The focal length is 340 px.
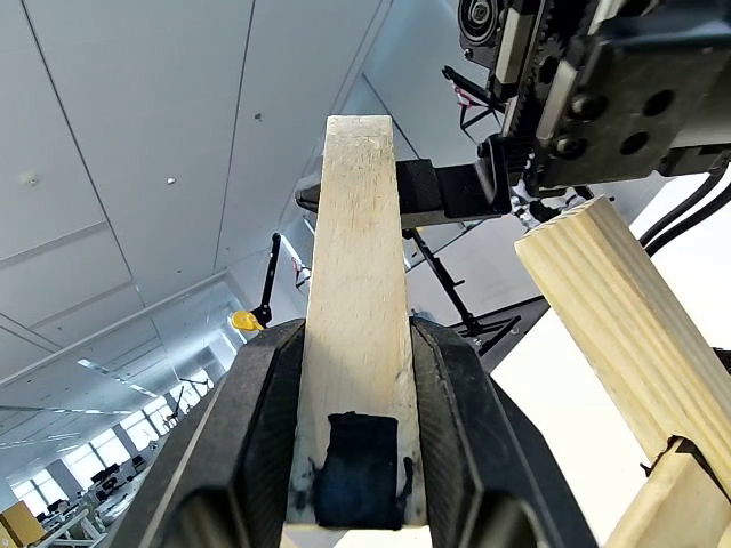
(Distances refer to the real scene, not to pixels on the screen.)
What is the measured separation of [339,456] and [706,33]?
119 mm

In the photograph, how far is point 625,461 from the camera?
31.4cm

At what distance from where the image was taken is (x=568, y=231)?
0.140 metres

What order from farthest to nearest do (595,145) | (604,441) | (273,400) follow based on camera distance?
1. (604,441)
2. (595,145)
3. (273,400)

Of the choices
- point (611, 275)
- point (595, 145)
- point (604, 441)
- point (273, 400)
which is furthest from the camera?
point (604, 441)

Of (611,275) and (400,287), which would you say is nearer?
(400,287)

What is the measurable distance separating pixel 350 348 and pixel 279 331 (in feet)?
0.058

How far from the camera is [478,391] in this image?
0.203ft

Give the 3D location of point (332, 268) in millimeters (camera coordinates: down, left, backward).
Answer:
(-9, 9, -96)

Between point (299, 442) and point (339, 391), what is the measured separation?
0.014 m

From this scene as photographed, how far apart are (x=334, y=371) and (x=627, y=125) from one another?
0.094 metres

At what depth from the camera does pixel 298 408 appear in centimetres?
7.8

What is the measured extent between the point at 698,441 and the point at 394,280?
13.7cm

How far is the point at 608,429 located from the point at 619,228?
0.311 m

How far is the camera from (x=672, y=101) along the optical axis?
81mm

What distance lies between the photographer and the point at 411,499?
6.7cm

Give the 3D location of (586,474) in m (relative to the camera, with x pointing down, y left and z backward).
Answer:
(0.165, -0.209, -0.328)

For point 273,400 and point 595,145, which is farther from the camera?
point 595,145

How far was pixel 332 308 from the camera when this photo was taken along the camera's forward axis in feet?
0.294

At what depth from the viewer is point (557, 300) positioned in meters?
0.148

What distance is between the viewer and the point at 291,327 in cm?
8.7

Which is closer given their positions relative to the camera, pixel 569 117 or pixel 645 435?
pixel 569 117

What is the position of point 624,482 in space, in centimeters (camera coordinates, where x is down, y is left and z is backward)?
(15.6, -22.2, -29.7)
